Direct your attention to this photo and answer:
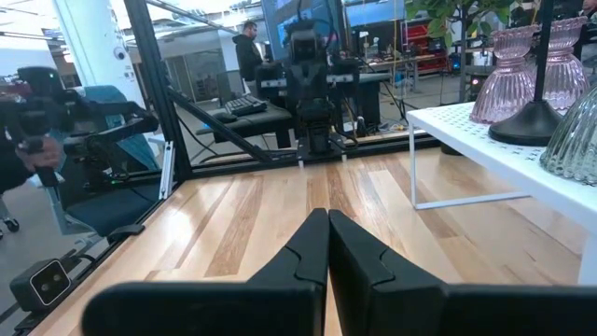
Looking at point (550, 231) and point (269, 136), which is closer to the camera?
point (550, 231)

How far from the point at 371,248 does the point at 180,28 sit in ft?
14.115

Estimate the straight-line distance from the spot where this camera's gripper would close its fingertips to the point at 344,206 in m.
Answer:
0.430

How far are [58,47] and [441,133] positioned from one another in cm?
422.7

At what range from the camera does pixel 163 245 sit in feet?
1.624

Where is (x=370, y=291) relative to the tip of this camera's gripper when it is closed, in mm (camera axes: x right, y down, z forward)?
(3, 5, -51)

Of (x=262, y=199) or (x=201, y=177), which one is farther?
(x=201, y=177)

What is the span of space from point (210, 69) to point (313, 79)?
369.3 cm

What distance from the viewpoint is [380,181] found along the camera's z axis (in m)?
0.608

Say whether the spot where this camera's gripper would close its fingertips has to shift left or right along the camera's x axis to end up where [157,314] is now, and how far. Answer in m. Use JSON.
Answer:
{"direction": "left", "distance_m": 0.027}

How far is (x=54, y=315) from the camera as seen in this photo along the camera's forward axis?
374 mm

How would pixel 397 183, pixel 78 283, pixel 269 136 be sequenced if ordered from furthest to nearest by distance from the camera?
pixel 269 136 → pixel 397 183 → pixel 78 283

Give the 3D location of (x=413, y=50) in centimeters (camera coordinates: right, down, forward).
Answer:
(143.3, -150.0, 379.1)

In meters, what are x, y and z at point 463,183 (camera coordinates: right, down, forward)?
(0.295, 0.023, 0.544)

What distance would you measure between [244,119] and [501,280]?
98.8cm

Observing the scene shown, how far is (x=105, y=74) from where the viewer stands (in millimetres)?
3436

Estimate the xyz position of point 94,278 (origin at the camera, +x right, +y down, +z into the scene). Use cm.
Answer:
(-29.6, 15.6, 43.5)

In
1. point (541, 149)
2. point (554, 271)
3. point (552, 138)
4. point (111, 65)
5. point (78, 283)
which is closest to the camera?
point (552, 138)

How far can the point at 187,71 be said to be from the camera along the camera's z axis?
12.727 feet

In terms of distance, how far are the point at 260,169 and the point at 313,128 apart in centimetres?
17.5

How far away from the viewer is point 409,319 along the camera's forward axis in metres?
0.043

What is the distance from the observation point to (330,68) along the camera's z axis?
557 millimetres

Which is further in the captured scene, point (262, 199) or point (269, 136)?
point (269, 136)

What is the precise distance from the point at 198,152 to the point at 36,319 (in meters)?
0.536

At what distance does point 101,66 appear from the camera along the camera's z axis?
3.388 metres

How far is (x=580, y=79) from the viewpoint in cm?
32.7

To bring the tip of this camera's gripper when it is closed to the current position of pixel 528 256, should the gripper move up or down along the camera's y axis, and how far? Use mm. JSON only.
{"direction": "down", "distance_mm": 80}
